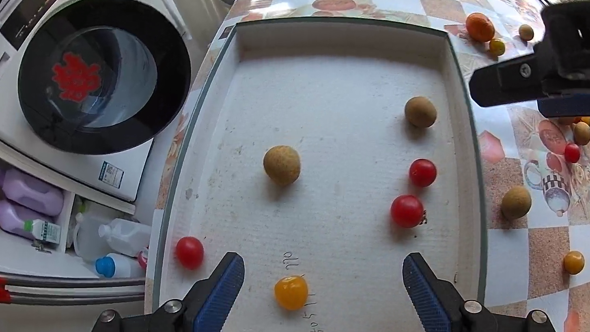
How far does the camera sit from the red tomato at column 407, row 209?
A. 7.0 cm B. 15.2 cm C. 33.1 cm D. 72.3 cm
B.
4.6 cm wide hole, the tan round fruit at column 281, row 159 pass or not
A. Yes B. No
A.
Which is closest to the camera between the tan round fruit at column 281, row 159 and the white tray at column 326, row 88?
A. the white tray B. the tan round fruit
B.
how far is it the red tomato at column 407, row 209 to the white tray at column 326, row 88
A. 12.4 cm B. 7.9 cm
A.
